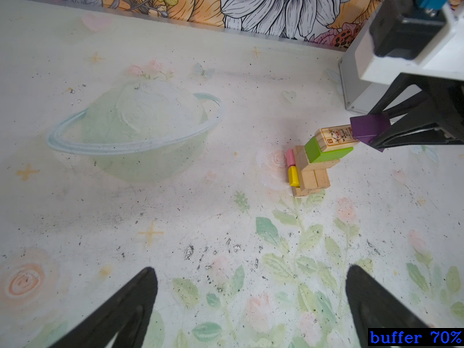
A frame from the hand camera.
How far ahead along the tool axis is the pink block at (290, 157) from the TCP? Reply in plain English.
The pink block at (290, 157) is 26.0 cm ahead.
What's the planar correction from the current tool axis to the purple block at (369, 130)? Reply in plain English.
14.1 cm to the right and 2.0 cm up to line up with the purple block at (369, 130).
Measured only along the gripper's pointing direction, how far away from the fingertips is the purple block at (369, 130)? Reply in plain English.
About 16.4 cm, forward only.
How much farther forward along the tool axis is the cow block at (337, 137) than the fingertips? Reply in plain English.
19.9 cm more.
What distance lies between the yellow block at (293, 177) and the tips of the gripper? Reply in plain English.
25.5 cm in a straight line.
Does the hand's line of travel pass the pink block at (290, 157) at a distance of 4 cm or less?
No.
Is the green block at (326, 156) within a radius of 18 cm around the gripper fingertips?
No.
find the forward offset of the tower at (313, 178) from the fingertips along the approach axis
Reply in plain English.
Close to 22.2 cm.
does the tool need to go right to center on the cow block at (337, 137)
Yes.
